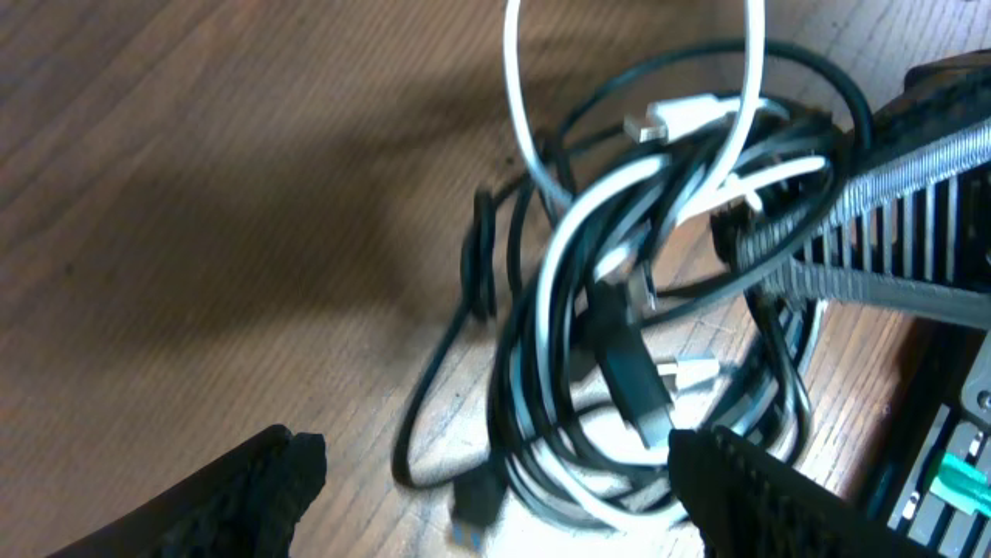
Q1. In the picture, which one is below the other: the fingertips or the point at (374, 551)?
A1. the point at (374, 551)

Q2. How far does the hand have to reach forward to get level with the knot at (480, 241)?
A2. approx. 15.0 cm

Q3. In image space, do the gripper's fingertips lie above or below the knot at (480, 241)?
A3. below

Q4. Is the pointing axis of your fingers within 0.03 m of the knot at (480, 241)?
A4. yes

